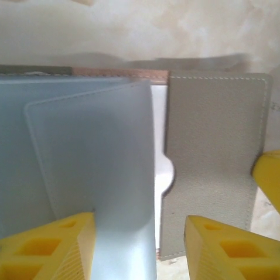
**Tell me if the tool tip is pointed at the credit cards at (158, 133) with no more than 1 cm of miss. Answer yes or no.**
No

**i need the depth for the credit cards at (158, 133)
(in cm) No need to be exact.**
Around 11 cm

